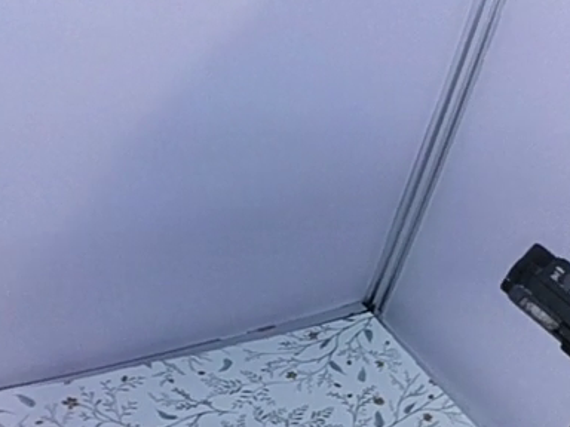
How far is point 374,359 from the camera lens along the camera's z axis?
0.734 m

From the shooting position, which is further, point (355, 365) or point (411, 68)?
point (355, 365)

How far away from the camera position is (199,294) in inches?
25.99

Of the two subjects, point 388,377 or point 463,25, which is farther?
point 388,377

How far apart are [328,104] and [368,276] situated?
1.155ft

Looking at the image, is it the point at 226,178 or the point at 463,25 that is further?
the point at 463,25

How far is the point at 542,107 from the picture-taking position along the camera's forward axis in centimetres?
58.5

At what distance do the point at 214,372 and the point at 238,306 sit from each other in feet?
0.341

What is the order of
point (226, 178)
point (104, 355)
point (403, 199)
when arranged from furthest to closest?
point (403, 199) > point (104, 355) > point (226, 178)

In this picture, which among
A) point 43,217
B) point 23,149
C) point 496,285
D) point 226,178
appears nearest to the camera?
point 23,149

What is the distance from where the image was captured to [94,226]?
52.4cm

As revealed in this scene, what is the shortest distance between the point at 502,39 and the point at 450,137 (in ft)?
0.542

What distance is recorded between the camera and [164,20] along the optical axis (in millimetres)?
446

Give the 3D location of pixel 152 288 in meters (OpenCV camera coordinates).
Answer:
(-0.166, 0.092, 0.612)

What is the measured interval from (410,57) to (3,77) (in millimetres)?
480

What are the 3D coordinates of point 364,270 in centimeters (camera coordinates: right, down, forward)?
(13.2, 9.5, 83.0)

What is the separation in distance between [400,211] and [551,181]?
258 millimetres

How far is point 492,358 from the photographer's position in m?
0.681

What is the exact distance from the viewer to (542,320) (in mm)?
191

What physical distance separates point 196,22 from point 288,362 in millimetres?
467

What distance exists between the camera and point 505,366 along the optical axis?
0.662 metres

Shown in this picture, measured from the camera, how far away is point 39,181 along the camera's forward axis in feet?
1.527

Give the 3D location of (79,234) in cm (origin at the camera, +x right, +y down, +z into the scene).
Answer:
(-22.4, 2.2, 52.0)
